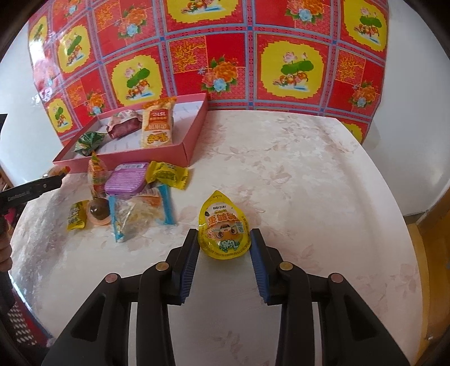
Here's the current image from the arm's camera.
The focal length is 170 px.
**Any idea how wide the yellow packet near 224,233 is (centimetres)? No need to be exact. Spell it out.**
Four centimetres.

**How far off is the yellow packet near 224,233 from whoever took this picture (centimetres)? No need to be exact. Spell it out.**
Ten centimetres.

